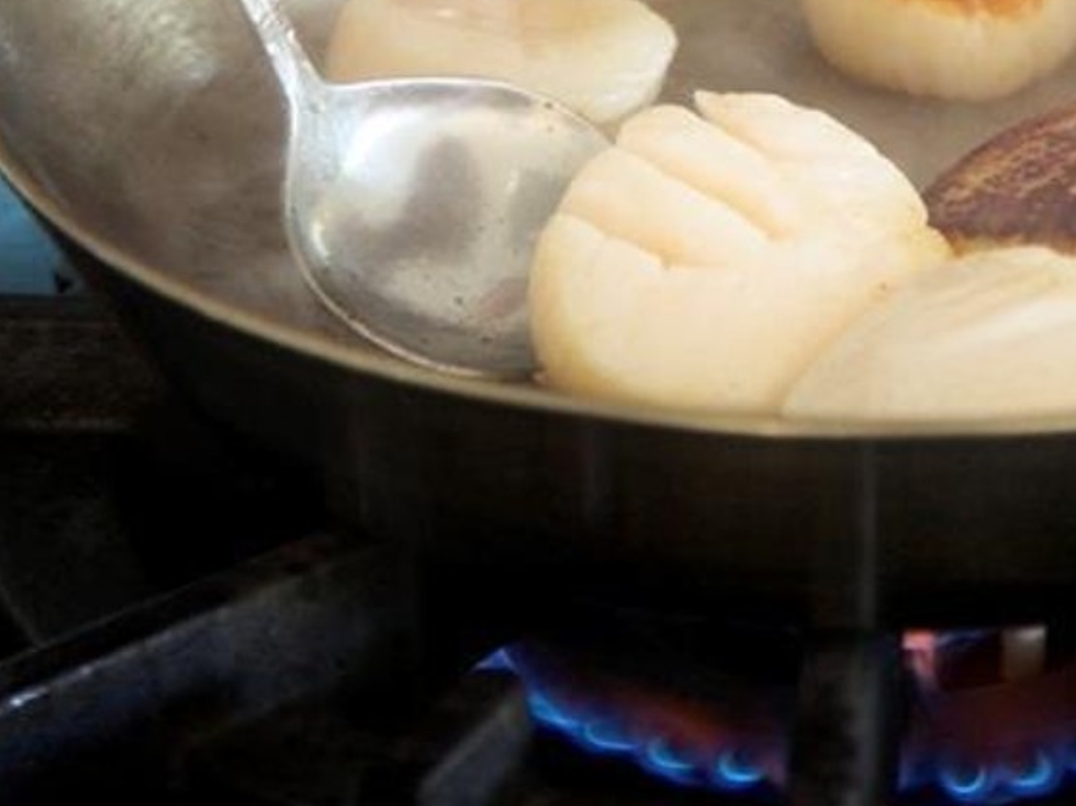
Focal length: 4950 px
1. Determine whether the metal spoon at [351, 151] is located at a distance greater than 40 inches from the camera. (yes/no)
no
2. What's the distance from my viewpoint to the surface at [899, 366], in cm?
Roughly 57.4 centimeters.
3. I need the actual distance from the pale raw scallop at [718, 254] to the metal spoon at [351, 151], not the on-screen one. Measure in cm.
Roughly 8.8 centimeters.
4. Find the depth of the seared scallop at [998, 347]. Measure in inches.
About 22.5 inches.
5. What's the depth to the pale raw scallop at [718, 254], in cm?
The camera is 60.3 centimeters from the pale raw scallop at [718, 254].
